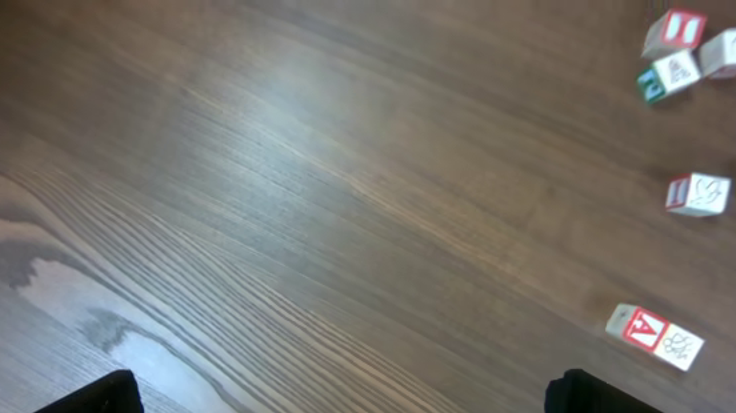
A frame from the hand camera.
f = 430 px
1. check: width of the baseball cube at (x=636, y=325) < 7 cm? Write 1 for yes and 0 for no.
1
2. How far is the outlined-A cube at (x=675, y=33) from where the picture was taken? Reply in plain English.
The outlined-A cube at (x=675, y=33) lies at roughly 37.4 cm from the camera.
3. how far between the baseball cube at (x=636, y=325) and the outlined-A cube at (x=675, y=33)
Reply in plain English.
Measured point to point, the baseball cube at (x=636, y=325) and the outlined-A cube at (x=675, y=33) are 25.7 cm apart.
